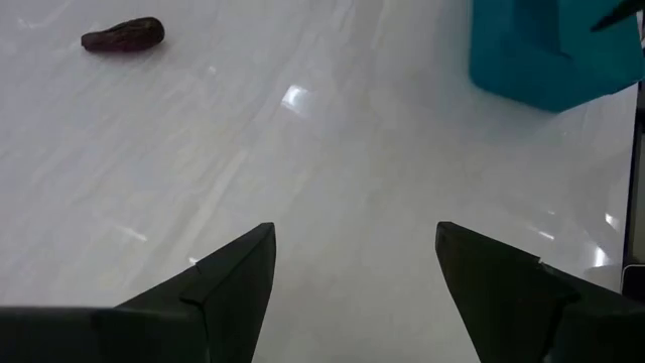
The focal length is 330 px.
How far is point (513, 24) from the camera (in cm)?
26.4
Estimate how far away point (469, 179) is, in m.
0.286
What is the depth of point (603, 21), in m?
0.249
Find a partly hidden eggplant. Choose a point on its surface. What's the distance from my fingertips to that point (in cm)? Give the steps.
Where the fingertips would meet: at (355, 242), depth ≈ 11.0 cm
Partly hidden eggplant: at (137, 34), depth ≈ 24.2 cm
Forward = object depth − fingertip depth = 24.2 − 11.0 = 13.2 cm
Right of the fingertips ≈ -15.1 cm
Down from the fingertips ≈ -13.2 cm
Straight-line distance = √(forward² + right² + down²) = √(13.2² + (-15.1)² + (-13.2)²) = 24.0 cm
